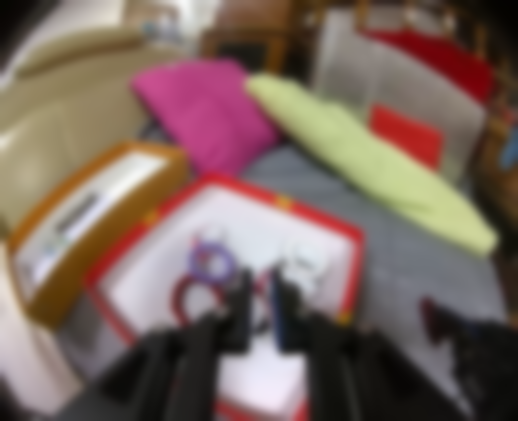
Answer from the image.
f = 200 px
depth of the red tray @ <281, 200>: 29.4 centimetres
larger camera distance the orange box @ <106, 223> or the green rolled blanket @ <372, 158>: The green rolled blanket
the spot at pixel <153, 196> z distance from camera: 27.4 centimetres
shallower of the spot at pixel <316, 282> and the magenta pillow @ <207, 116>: The spot at pixel <316, 282>
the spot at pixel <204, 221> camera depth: 27.7 centimetres
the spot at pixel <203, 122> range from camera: 34.8 centimetres
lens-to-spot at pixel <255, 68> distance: 68.5 centimetres
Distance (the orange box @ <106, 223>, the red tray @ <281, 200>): 24.8 centimetres
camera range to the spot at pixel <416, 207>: 37.8 centimetres
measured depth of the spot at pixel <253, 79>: 37.9 centimetres
